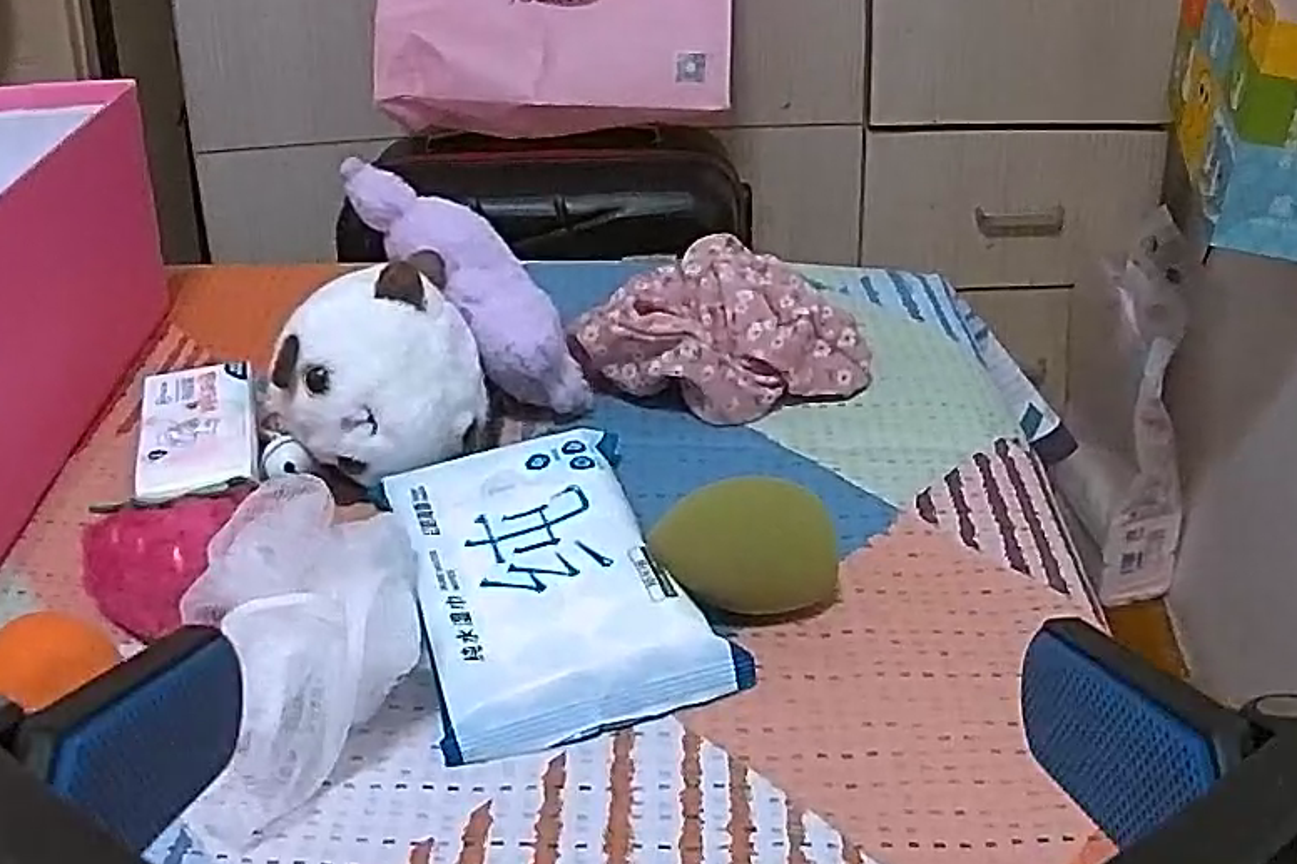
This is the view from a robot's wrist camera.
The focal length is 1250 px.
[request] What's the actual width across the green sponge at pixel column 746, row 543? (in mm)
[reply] 54 millimetres.
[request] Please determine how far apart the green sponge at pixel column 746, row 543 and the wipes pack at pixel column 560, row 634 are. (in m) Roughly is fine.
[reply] 0.06 metres.
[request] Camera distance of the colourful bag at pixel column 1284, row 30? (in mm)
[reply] 772 millimetres.
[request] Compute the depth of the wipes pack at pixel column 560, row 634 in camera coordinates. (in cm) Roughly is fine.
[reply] 33 centimetres.
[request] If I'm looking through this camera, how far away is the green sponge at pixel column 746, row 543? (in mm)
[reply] 346 millimetres.
